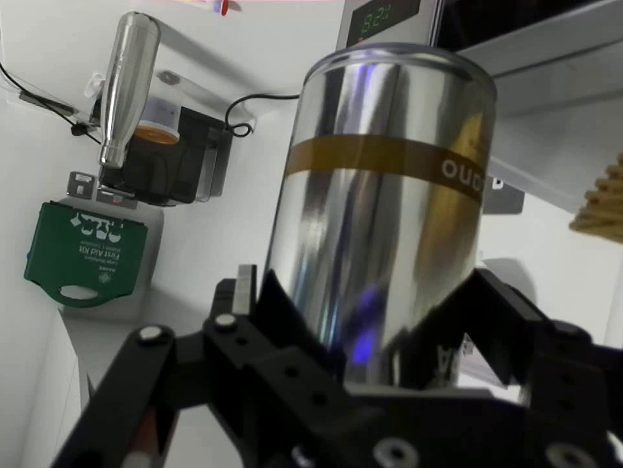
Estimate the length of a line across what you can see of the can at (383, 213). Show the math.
Physical size ≈ 6.5 cm
Opposite edges: (280, 192), (478, 233)
Size in the image = √((478 − 280)² + (233 − 192)²) = 202 px
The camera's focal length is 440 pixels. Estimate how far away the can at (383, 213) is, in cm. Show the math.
Distance = focal length × physical size / size in the image = 440 × 6.5 / 202 = 14.2 cm
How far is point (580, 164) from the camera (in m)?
0.28
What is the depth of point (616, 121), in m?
0.22
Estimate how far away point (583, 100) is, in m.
0.21
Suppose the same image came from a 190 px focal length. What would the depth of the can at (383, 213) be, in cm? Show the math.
Distance = focal length × physical size / size in the image = 190 × 6.5 / 202 = 6.1 cm
